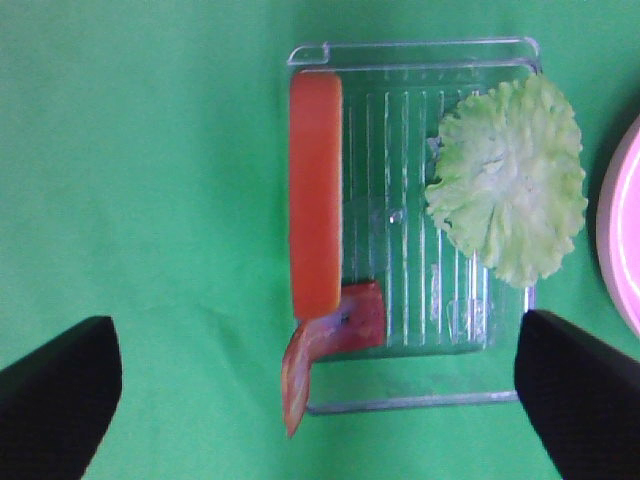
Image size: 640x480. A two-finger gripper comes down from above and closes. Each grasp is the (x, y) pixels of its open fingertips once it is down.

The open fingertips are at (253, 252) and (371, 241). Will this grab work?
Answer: Yes

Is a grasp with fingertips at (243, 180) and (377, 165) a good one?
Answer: Yes

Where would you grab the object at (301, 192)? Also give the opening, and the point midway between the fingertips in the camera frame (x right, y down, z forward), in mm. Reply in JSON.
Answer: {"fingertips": [[260, 196], [361, 196]], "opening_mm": 43, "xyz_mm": [-3, -9, 209]}

